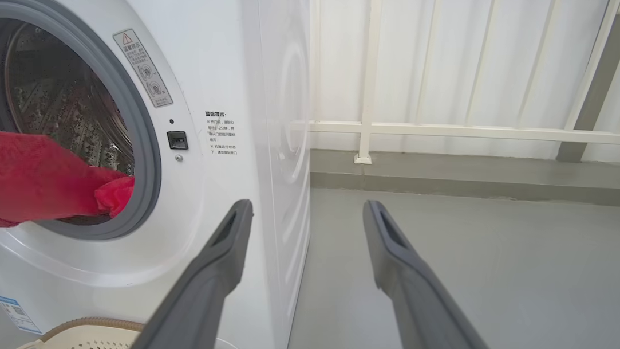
d_depth(the surface at (x=537, y=38), the surface at (x=262, y=200)): 74.1 cm
d_depth(the surface at (x=402, y=22), the surface at (x=97, y=311)): 67.2 cm
d_depth(the white railing seen at (x=367, y=128), the surface at (x=145, y=220)): 84.7 cm
d_depth(the low step seen at (x=447, y=177), the surface at (x=409, y=269)): 108.5 cm
depth of the surface at (x=552, y=321): 63.4 cm
the surface at (x=537, y=38) to the white railing seen at (x=367, y=128) dist: 70.2 cm
